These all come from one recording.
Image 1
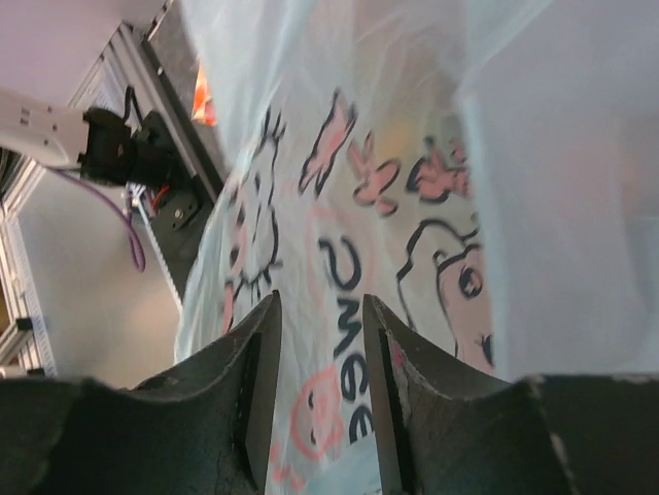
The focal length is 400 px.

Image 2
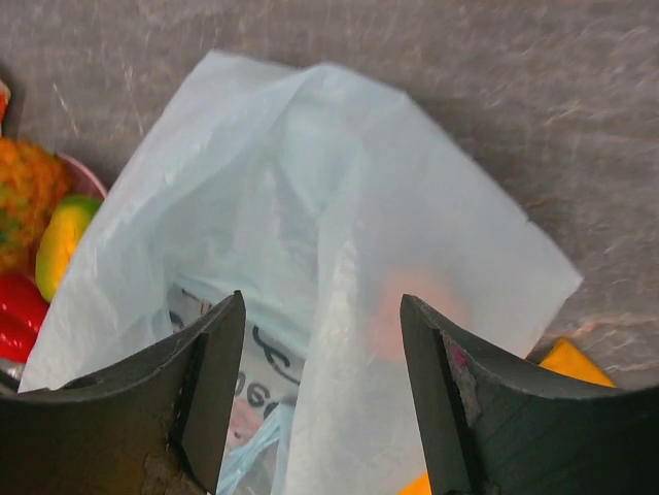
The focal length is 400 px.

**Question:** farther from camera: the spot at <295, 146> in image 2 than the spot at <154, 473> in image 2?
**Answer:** Yes.

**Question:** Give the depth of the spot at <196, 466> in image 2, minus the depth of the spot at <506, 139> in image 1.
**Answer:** -22.8 cm.

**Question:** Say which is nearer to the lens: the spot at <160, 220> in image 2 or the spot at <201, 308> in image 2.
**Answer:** The spot at <160, 220> in image 2.

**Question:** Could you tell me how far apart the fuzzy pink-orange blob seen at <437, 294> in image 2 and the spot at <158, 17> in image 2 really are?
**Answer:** 38.9 cm.

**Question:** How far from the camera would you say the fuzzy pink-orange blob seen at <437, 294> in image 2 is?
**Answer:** 24.6 cm.

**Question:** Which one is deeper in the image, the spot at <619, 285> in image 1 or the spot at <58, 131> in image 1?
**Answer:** The spot at <58, 131> in image 1.

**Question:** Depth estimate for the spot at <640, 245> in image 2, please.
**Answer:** 30.5 cm.

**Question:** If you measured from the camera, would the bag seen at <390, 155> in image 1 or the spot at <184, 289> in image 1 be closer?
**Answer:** The bag seen at <390, 155> in image 1.

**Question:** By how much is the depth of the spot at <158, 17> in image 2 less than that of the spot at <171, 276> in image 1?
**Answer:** 16.8 cm.

